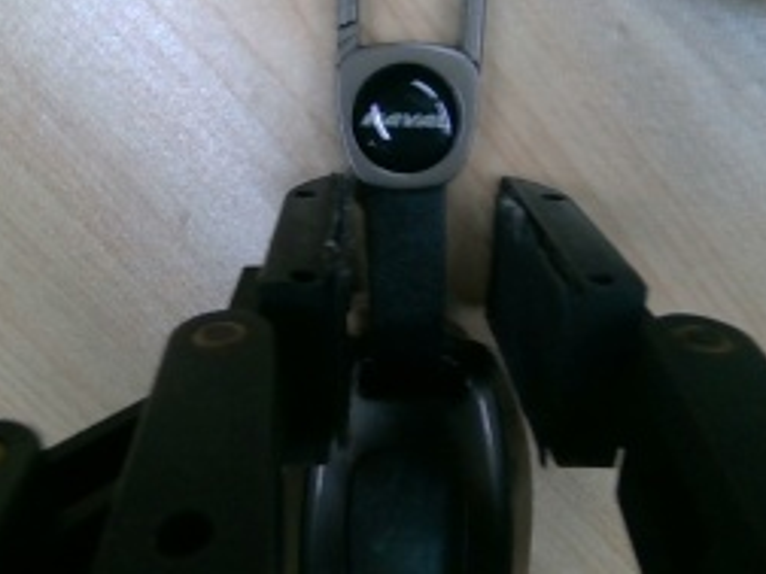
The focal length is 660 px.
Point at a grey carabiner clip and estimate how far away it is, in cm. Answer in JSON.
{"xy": [405, 80], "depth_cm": 8.0}
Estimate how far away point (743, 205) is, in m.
0.104
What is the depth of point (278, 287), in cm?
7.1
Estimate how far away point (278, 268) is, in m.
0.073
